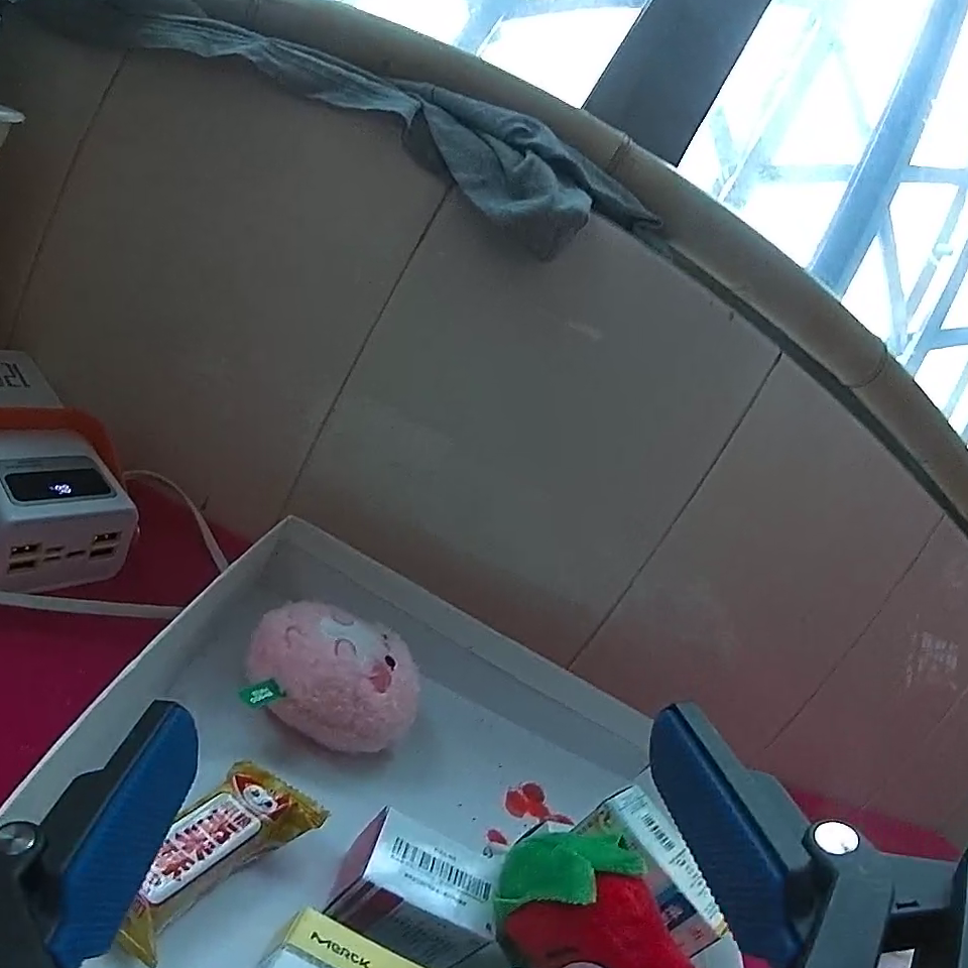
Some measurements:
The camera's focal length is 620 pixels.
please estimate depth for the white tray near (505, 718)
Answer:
32.1 centimeters
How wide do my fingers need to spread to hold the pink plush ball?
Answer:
7.0 centimeters
